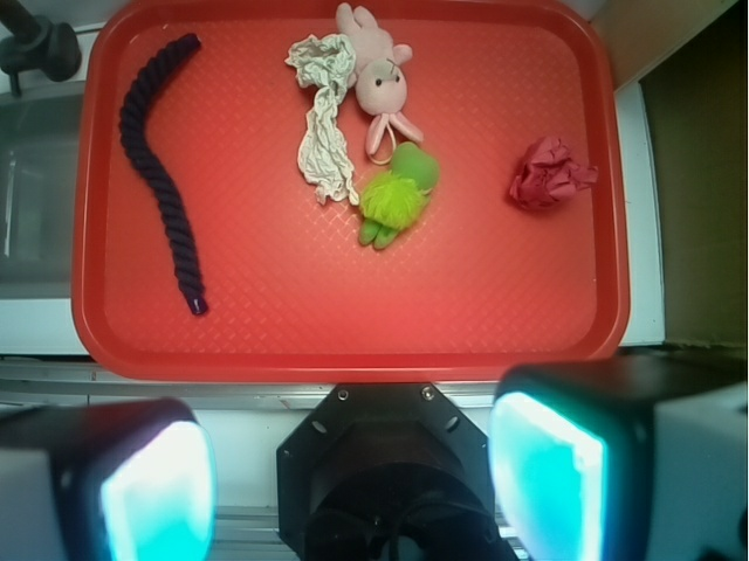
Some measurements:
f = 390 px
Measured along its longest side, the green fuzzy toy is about 7.8 cm.
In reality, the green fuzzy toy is 4.2 cm wide.
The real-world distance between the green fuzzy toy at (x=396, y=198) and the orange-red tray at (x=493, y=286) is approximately 10.3 cm.
